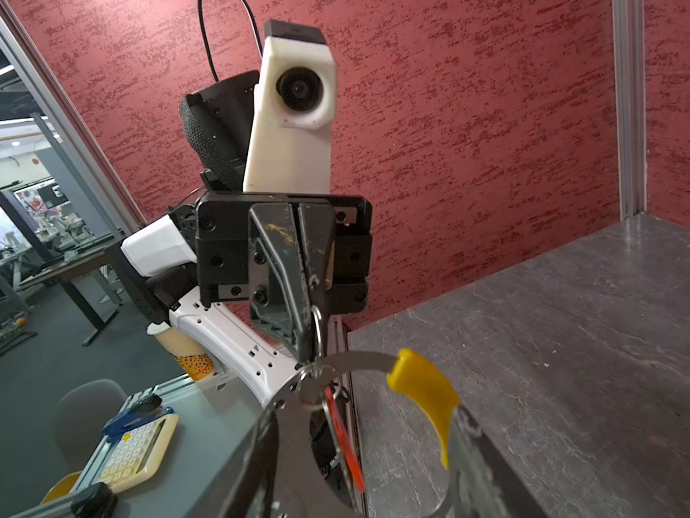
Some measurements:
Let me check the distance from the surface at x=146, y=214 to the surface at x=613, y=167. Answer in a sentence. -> As the crow flies, the surface at x=146, y=214 to the surface at x=613, y=167 is 1.011m.
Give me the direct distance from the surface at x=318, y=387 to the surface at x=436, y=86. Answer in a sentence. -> In the real scene, the surface at x=318, y=387 and the surface at x=436, y=86 are separated by 0.650m, point to point.
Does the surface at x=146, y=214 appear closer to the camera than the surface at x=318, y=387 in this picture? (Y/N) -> N
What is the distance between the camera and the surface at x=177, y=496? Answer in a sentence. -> Looking through the camera, the surface at x=177, y=496 is about 0.596m away.
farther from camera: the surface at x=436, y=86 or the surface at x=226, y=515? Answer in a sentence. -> Looking at the surface at x=436, y=86 and the surface at x=226, y=515, the one further back is the surface at x=436, y=86.
